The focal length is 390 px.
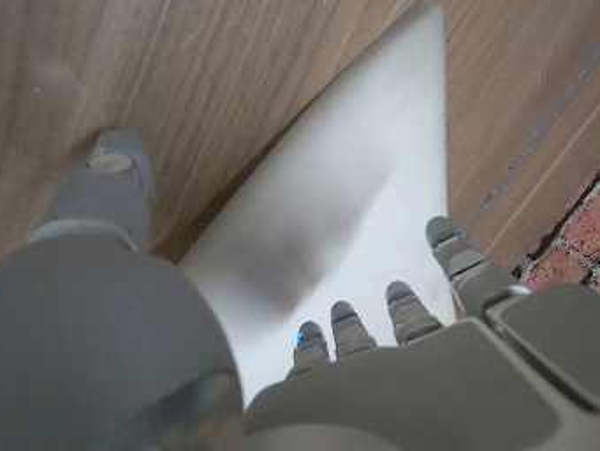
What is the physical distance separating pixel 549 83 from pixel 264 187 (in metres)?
0.272

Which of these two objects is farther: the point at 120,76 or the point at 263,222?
the point at 263,222

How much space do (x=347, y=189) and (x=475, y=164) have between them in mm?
171

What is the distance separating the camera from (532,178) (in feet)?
1.361

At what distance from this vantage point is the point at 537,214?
498 millimetres

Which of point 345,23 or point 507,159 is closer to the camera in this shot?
point 345,23

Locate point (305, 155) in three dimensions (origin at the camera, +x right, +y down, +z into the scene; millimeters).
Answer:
(2, -29, 182)

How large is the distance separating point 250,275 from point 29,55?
0.108 meters

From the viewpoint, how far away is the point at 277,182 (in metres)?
0.178

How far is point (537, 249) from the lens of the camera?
582mm

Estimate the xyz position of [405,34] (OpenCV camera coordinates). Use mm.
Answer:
(49, -81, 190)

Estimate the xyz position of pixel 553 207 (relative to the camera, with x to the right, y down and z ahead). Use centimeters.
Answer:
(33.9, -2.1, 52.4)

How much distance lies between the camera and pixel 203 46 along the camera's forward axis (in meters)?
0.143

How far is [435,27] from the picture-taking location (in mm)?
198

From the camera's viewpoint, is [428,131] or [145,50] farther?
[428,131]

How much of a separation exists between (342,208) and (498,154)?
20.3 cm

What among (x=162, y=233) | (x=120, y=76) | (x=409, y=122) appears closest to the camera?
(x=120, y=76)

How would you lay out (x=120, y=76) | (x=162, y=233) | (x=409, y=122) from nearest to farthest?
(x=120, y=76) → (x=162, y=233) → (x=409, y=122)

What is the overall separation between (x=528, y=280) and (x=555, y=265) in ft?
0.132

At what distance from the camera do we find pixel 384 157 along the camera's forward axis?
0.671 ft

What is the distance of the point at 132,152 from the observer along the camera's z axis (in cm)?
13.3

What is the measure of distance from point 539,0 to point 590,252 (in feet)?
1.388

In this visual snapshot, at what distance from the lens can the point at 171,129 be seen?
0.497 feet
